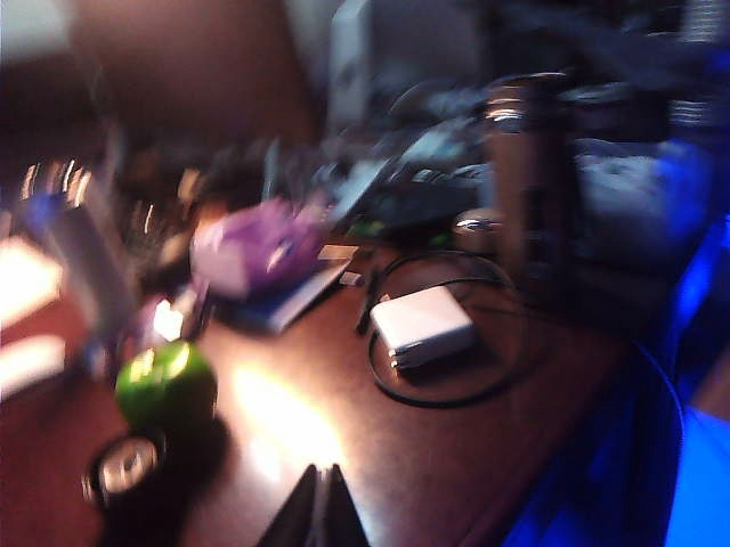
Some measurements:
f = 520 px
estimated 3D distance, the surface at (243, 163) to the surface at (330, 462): 77.6 cm.
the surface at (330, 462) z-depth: 39.8 cm.
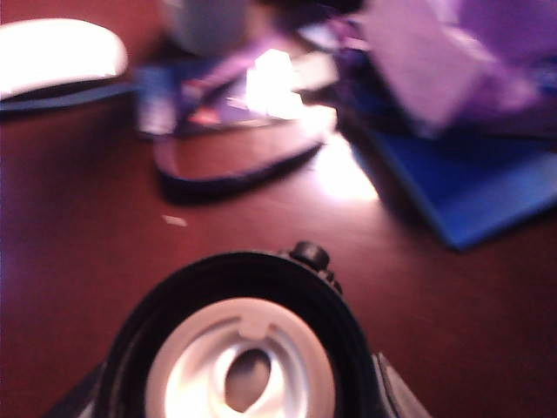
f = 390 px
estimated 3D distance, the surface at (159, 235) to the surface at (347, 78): 16.3 cm.
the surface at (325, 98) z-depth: 28.4 cm.
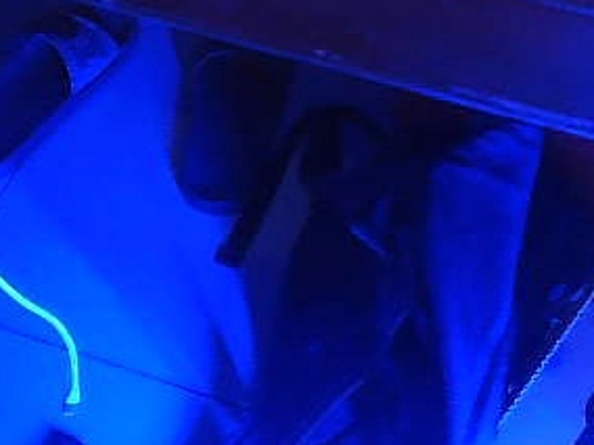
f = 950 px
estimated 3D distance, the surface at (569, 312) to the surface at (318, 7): 53.2 cm.
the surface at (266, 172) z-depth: 107.7 cm.
